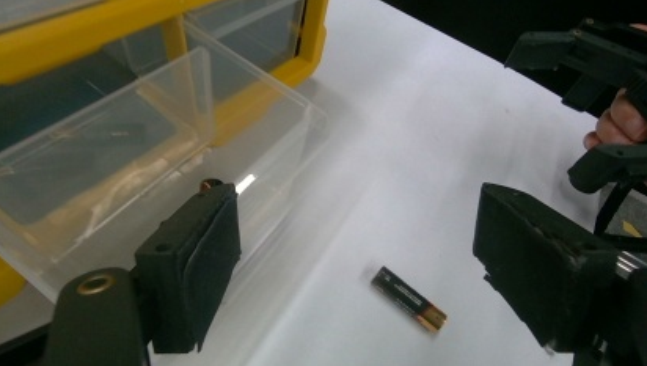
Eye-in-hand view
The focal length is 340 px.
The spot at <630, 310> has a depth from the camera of 0.057 meters.
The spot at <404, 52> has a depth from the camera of 0.378 meters.
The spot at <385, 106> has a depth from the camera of 0.324 meters.
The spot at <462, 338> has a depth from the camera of 0.214 meters.
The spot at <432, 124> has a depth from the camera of 0.321 meters.
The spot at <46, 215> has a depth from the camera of 0.149 meters.
